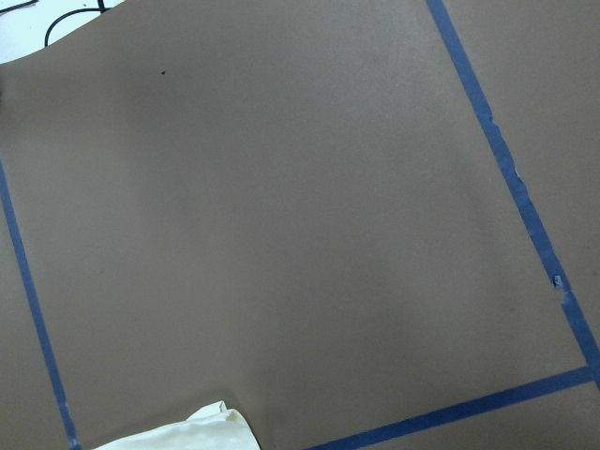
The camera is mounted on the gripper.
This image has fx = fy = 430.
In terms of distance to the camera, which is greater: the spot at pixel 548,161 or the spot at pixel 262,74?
The spot at pixel 262,74.
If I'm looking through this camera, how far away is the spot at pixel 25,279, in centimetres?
38.7 centimetres.
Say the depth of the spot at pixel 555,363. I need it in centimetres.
27.9 centimetres.
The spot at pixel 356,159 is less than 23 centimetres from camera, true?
No.
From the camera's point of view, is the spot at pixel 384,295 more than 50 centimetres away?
No.
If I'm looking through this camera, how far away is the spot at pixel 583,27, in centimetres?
28.8 centimetres.
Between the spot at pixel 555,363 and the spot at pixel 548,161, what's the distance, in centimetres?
13.2 centimetres.
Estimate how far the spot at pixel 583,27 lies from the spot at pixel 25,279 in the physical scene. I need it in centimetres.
48.2 centimetres.
